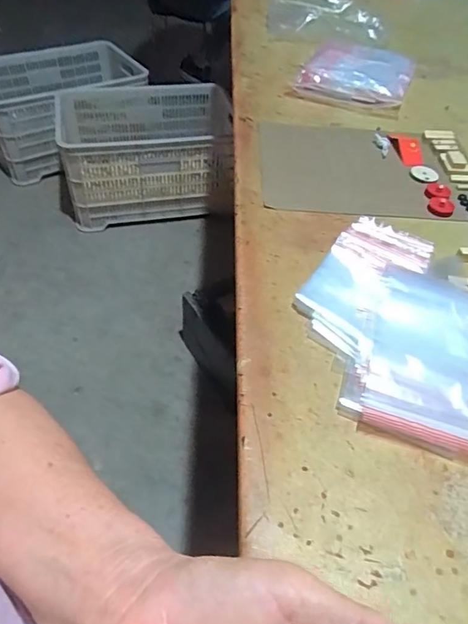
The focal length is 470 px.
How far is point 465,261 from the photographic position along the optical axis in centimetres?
46.9

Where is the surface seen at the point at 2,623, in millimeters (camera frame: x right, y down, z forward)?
(-120, 161, 242)

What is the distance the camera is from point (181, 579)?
0.631ft

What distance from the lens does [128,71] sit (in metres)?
1.73

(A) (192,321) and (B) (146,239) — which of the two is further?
(B) (146,239)

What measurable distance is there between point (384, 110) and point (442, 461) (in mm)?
565

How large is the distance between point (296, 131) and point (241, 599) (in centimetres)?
59.7

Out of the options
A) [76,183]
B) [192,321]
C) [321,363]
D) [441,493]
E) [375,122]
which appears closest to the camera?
[441,493]

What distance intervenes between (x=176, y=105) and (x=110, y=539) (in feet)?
5.89

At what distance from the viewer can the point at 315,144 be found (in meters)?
0.64

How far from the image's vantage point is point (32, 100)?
1.62m

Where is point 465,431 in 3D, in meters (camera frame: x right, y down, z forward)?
(0.162, 0.083, 0.326)

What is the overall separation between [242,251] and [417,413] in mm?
221

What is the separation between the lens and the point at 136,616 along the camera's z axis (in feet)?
0.61

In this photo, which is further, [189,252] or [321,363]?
[189,252]

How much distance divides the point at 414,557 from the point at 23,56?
85.85 inches

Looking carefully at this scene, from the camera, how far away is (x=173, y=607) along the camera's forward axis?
184 millimetres

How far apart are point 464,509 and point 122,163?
56.79 inches

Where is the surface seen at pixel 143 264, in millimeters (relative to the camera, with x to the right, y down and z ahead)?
(-298, -156, 1533)

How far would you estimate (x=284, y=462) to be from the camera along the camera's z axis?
1.013ft

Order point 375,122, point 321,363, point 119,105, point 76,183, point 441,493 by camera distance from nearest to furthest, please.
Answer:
point 441,493, point 321,363, point 375,122, point 76,183, point 119,105

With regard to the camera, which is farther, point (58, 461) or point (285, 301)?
point (285, 301)

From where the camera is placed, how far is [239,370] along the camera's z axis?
35.6 cm
